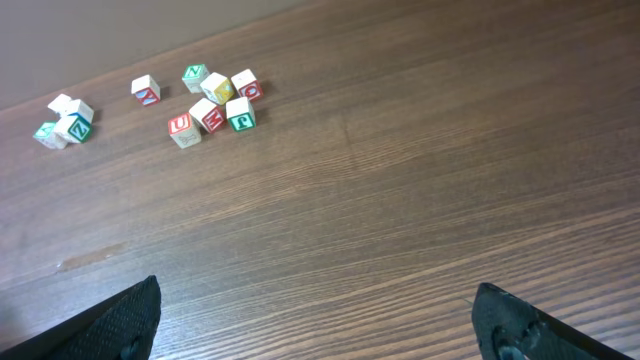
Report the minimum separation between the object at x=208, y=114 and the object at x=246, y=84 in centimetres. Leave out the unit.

3

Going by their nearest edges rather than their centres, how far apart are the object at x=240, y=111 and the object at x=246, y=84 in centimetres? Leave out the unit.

2

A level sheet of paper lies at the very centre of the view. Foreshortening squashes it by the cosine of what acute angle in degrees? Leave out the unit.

33

